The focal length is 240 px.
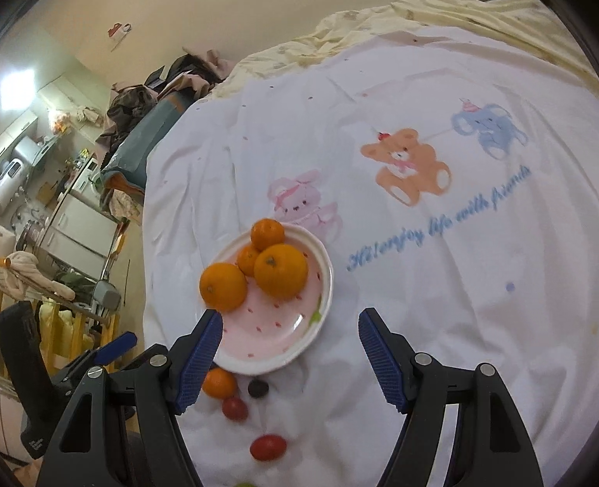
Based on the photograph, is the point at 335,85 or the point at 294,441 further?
the point at 335,85

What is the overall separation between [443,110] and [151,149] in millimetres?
672

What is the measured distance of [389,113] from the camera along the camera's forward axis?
33.5 cm

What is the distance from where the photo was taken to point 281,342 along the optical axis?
0.831 ft

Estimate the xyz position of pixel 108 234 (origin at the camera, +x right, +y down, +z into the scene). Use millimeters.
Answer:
(-2103, -122, 2014)

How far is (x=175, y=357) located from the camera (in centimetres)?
7.4

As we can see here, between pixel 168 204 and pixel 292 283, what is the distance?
37.1cm

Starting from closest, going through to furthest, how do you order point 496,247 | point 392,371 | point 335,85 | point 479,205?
point 392,371 → point 496,247 → point 479,205 → point 335,85

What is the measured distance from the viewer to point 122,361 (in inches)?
44.36

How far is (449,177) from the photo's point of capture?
24.5cm

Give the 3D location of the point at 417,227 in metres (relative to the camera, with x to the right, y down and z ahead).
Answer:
(0.130, -0.018, 0.241)

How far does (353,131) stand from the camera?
352 mm

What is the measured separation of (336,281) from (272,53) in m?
0.908

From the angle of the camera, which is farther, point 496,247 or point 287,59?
point 287,59

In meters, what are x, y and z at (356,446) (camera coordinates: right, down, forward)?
(0.052, 0.177, 0.149)

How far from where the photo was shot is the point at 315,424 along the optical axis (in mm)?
183

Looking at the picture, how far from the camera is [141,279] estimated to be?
140.5 centimetres

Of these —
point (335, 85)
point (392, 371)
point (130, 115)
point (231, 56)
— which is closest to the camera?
point (392, 371)

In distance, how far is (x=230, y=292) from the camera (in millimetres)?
280

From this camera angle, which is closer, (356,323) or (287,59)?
(356,323)

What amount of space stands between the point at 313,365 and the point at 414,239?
0.546ft

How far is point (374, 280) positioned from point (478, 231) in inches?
5.07

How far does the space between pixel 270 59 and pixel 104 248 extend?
2438mm
